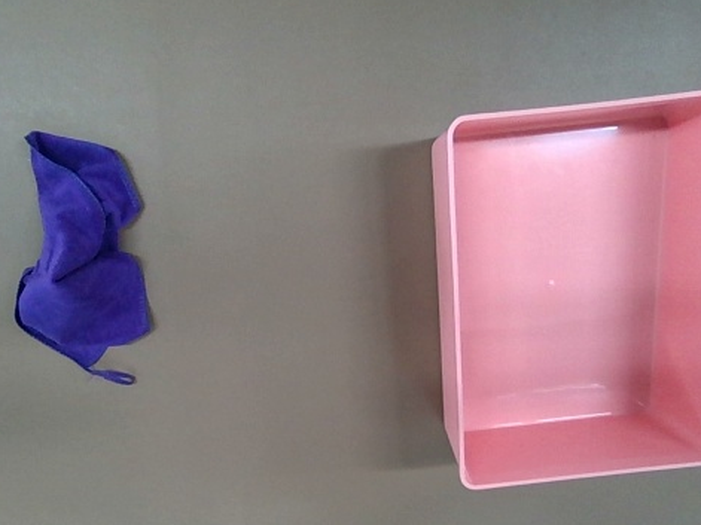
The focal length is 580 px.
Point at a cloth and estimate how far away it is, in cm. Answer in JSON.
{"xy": [79, 259], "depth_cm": 49.9}
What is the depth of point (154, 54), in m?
0.509
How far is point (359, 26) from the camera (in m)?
0.506
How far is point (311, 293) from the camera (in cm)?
57.1
